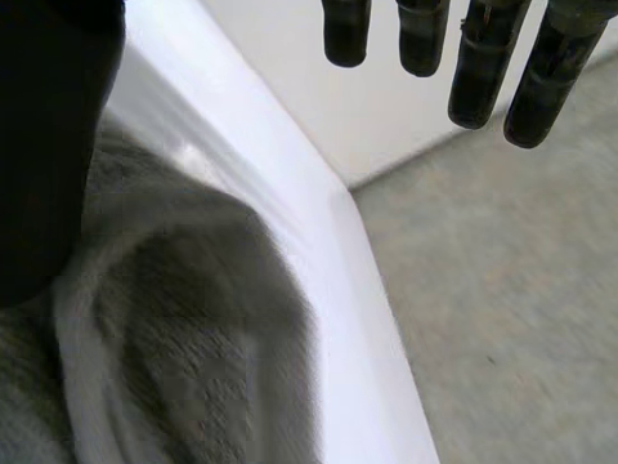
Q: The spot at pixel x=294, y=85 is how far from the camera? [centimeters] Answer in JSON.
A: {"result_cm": 68.3}
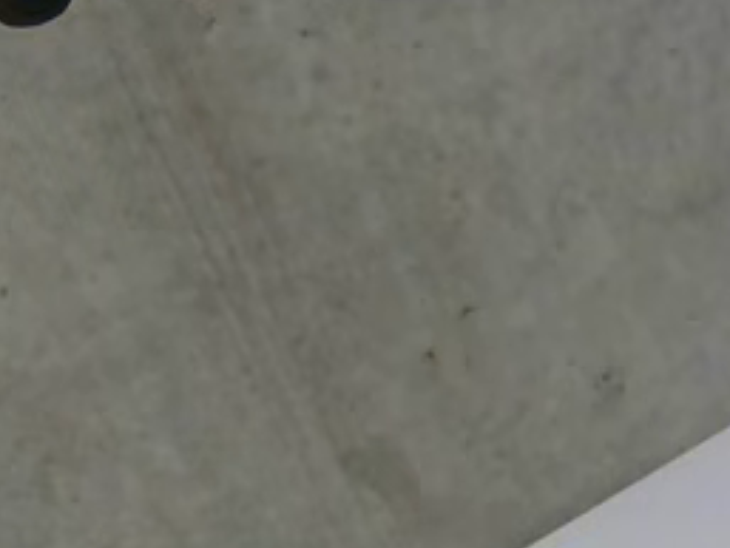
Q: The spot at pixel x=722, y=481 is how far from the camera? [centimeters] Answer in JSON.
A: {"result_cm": 76.7}
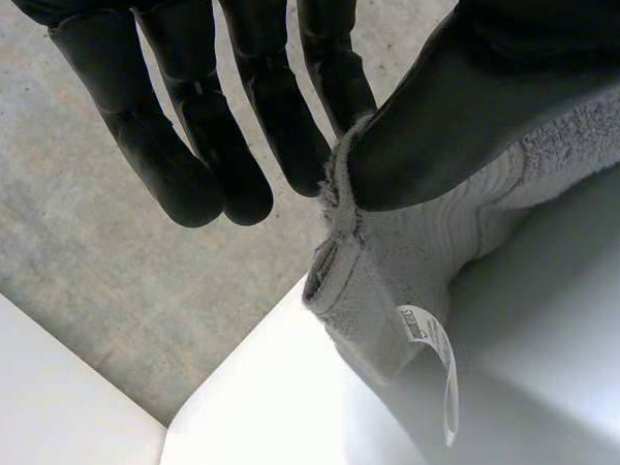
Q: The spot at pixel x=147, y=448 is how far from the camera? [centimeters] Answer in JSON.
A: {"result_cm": 53.0}
